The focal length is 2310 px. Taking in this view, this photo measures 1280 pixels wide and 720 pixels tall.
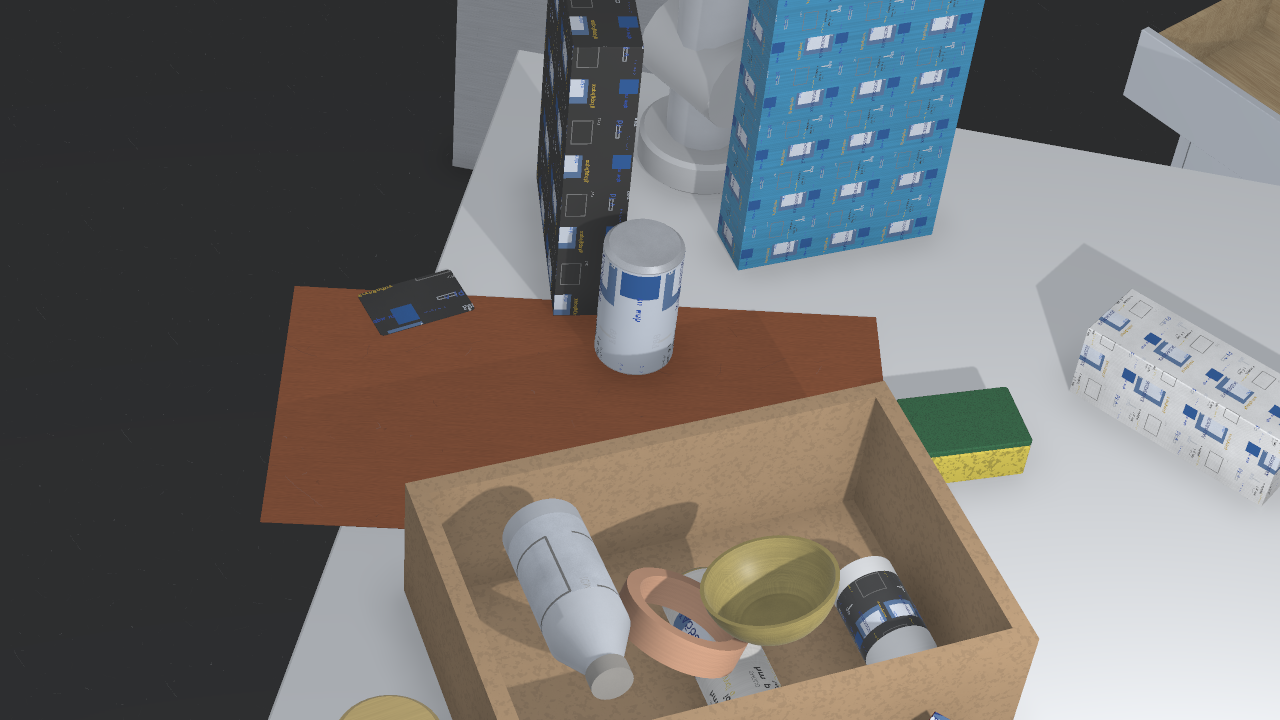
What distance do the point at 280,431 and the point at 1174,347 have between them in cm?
72.8

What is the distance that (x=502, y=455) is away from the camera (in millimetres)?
1844

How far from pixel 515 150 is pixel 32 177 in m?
1.43

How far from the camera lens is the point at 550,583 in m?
1.58

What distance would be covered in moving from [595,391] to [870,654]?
35.4 cm

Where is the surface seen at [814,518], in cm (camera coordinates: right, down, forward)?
(13.7, 12.5, 181.9)

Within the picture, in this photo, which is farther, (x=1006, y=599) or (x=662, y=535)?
(x=662, y=535)

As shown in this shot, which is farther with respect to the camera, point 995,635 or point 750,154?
point 750,154

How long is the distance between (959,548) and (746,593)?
158mm

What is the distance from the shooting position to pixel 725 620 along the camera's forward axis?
1.58 m

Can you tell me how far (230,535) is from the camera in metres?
2.88

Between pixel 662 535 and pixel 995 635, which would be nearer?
pixel 995 635

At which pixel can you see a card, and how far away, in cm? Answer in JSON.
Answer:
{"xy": [415, 302], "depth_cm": 196.0}

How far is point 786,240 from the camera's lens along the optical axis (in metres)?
2.02

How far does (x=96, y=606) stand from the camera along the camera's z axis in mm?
2782

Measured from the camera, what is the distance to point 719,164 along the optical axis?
2069 millimetres

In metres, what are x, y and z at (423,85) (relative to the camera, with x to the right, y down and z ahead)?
(-0.332, -0.421, 3.540)

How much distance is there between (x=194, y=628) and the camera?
9.090ft
